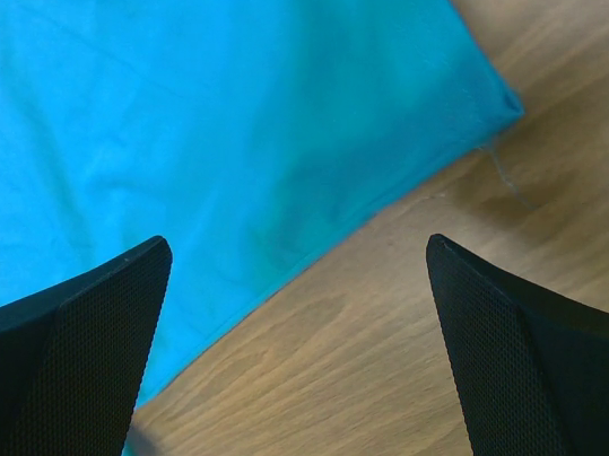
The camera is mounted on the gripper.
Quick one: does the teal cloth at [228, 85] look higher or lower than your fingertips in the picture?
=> higher
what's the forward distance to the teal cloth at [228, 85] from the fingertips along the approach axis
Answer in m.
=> 0.081 metres
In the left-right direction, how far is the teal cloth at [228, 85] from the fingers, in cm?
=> 3.1 centimetres to the left
